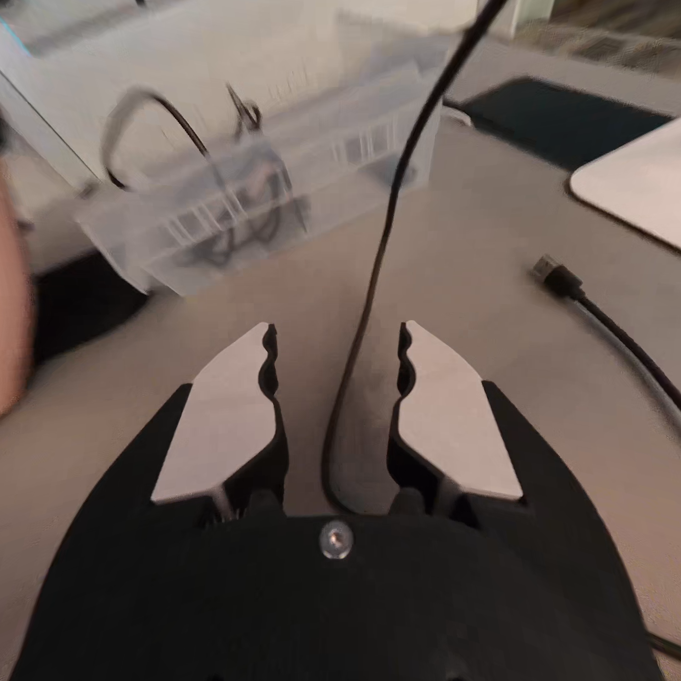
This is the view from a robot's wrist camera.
Input: How far back from the black usb plug located at (557, 275) is the surface at (370, 217) along the optical axis (centimetres)? Reply in plain English.
Output: Roughly 9.1 cm farther from the camera.
Input: Does the camera see the surface at (488, 415) at a greater distance than the surface at (501, 299)?
Output: No.
Input: Estimate how far the surface at (158, 496) lies from the surface at (277, 215) in the physical scene. [centimetres] Reply in plain English.
Output: Roughly 23.1 cm.
Input: please estimate depth for the surface at (277, 215)
[centimetres] Reply in plain English.
Output: Around 24.4 cm.
Input: The surface at (200, 155) is less than 60 cm from camera, true?
Output: Yes.
Input: Ranking the surface at (158, 496) and the surface at (433, 79) by distance from the camera, which comes out farther? Reply in plain English.
Output: Looks like the surface at (433, 79).
Input: how far apart the surface at (488, 415) and the surface at (501, 299)
[centimetres] Reply in plain English.
Output: Approximately 15.1 cm.
